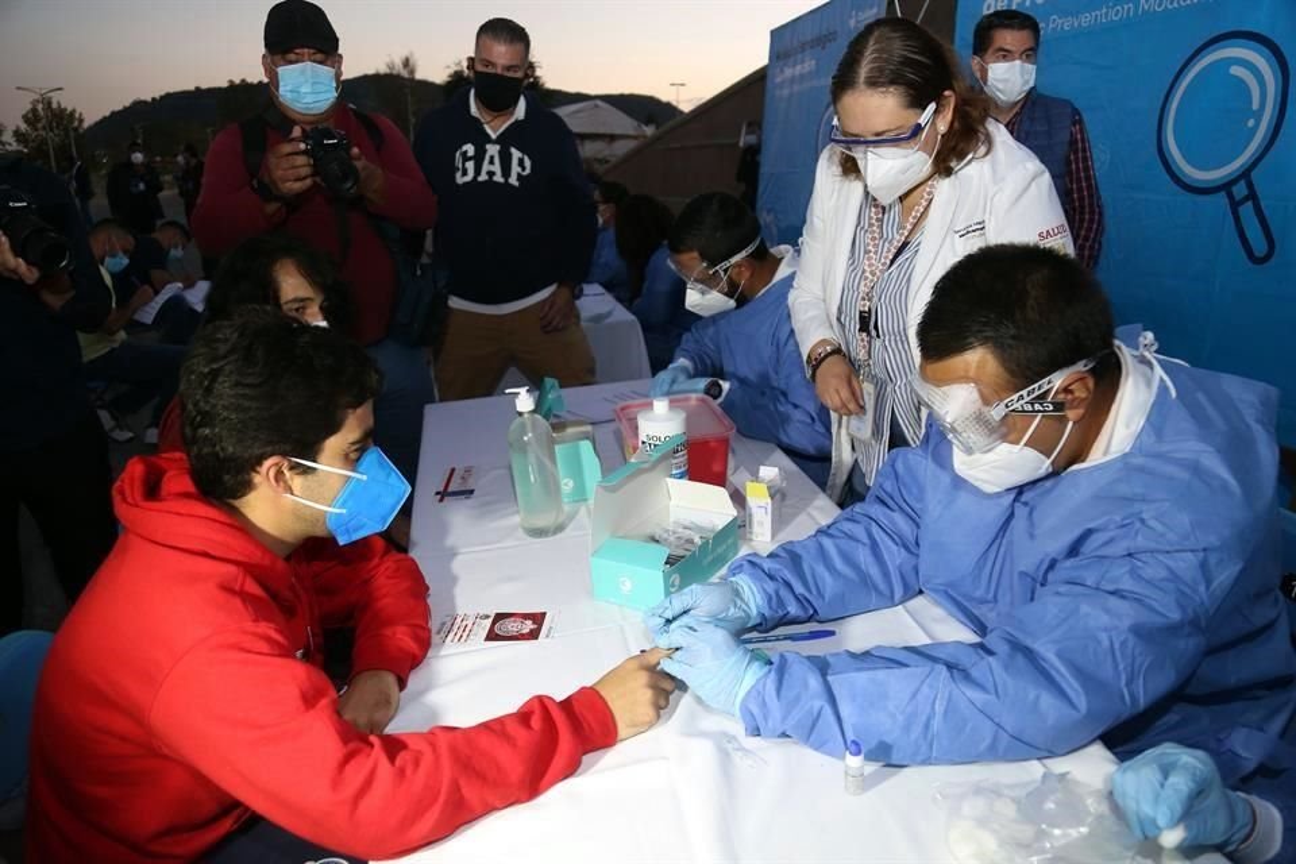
Depth-wise, how much farther is the lanyard at (882, 263) than the blue latex glove at (1181, 798)? (Unit: meters)
roughly 0.89 meters

please estimate depth for the test kit packaging at (648, 516)
(Unit: meters)
roughly 1.55 meters

How far is the lanyard at (882, 263) away from the blue latex glove at (1181, 798)? (Unit: meters)
roughly 1.12 meters

